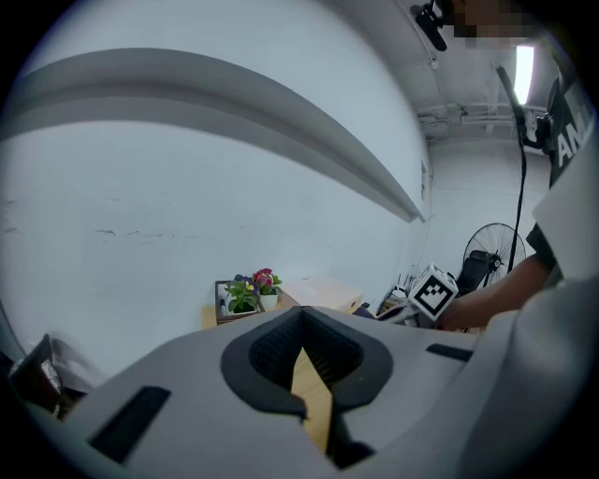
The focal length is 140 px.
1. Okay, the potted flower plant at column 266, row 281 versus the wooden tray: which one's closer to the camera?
the wooden tray
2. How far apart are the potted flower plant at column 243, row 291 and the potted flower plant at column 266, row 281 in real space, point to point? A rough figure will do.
11 cm
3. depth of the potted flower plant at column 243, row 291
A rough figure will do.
36 cm
